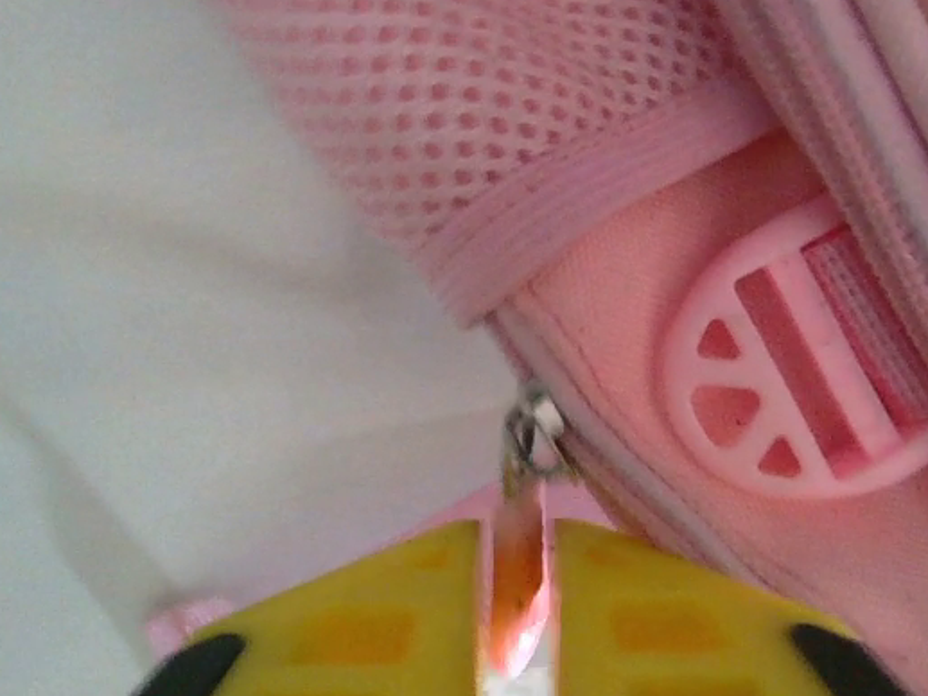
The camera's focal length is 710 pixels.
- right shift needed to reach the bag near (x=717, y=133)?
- yes
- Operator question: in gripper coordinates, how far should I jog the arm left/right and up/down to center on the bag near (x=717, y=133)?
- 24 mm right, 53 mm up
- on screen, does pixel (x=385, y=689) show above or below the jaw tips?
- below
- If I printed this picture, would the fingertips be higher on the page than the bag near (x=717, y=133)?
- no
